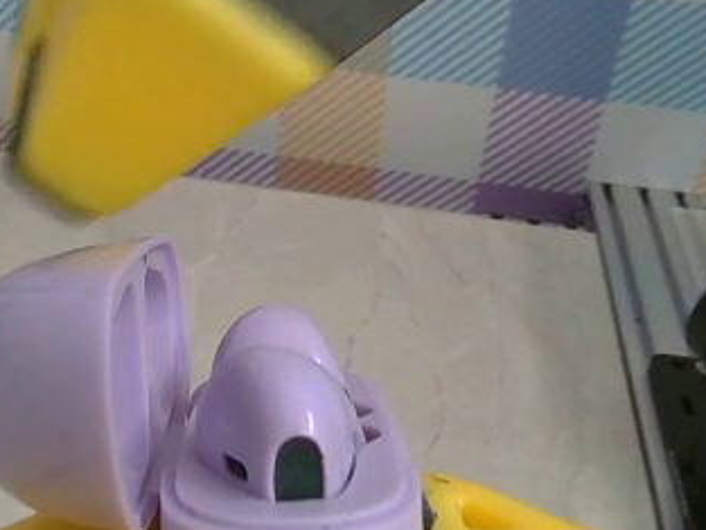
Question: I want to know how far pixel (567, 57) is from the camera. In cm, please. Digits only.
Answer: 69.8

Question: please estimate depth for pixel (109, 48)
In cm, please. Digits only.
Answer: 10.7

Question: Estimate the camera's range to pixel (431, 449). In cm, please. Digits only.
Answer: 51.0

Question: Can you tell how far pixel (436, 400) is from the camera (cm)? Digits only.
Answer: 54.1

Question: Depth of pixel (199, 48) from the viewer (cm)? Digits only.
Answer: 10.7

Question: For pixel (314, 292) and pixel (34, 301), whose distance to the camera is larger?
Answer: pixel (314, 292)

